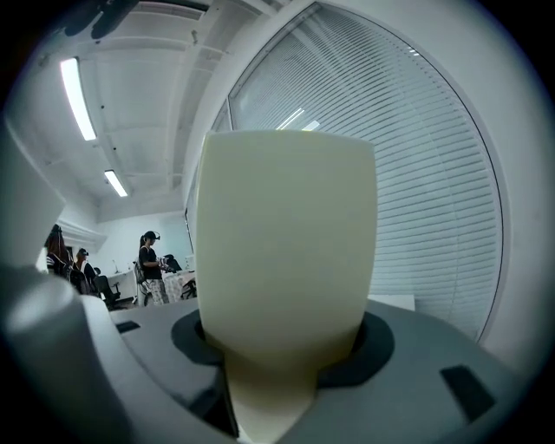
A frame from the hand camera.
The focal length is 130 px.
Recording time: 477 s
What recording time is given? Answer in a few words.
477 s

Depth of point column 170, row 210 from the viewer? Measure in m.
3.51

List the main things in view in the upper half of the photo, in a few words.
Ceiling lights, window blinds, pale object

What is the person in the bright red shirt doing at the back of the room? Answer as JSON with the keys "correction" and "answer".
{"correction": "The shirt is dark, not bright red.", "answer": "The person is standing near a table."}

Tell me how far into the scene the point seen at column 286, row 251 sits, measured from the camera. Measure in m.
0.05

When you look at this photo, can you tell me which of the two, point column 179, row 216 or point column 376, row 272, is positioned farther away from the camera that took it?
point column 179, row 216

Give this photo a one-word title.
Workroom

